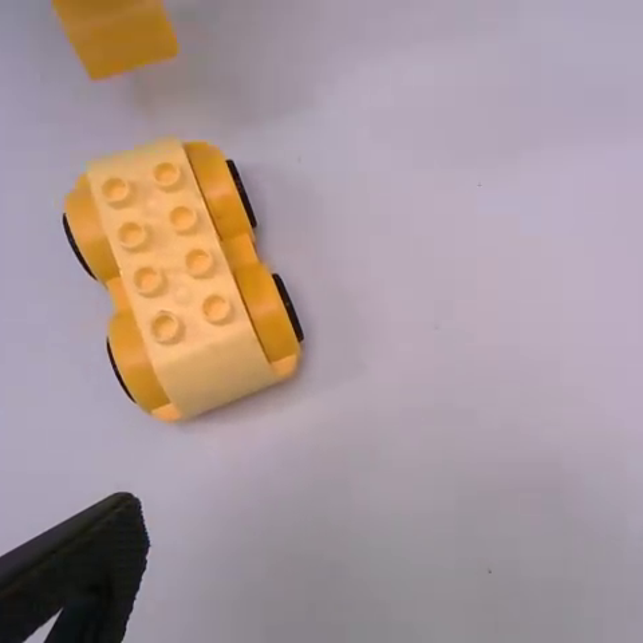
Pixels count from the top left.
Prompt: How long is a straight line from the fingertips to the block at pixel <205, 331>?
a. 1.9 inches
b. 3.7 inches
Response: b. 3.7 inches

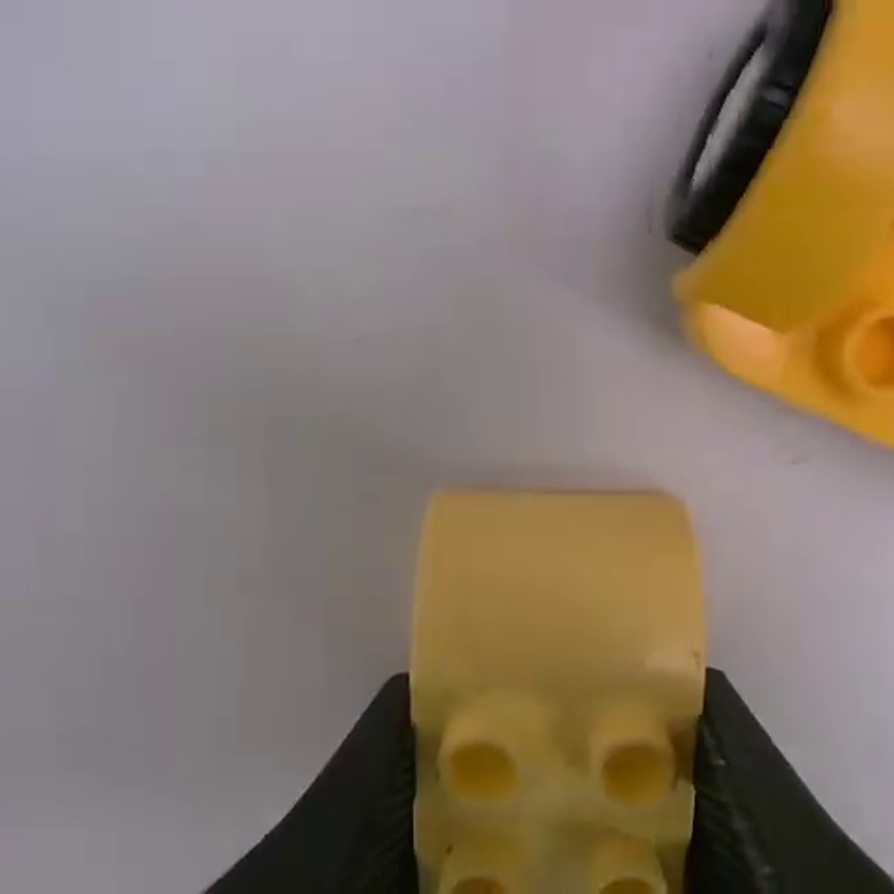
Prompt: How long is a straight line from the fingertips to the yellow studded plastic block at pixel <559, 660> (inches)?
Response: 0.9 inches.

